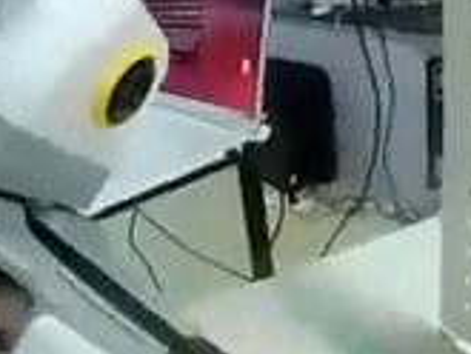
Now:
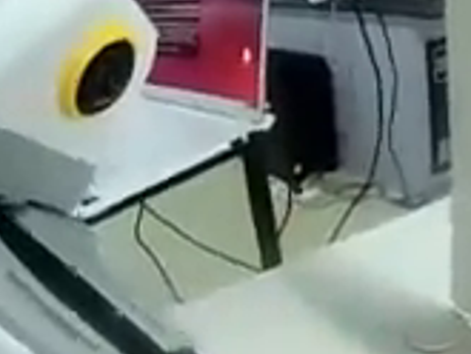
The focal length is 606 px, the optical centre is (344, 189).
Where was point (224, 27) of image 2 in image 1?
[225, 35]
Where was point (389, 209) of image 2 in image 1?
[382, 224]
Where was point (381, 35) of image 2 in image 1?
[380, 50]
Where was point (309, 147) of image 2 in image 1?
[305, 158]
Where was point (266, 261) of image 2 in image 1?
[258, 271]
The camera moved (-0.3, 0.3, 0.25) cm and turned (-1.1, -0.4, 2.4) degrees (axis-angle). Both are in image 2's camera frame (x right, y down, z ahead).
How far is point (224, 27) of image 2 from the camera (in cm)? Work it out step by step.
In image 1: (225, 35)
Lens distortion: too large to triangulate
Depth ≈ 71.3 cm
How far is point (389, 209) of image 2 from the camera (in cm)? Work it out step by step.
In image 1: (382, 224)
Lens distortion: small
Without the rotation = (382, 224) rotated by (1.1, 0.4, -2.4) degrees = (387, 211)
Shift in x = 387 - 389 = -2 px, too small to triangulate
Depth ≈ 246.5 cm
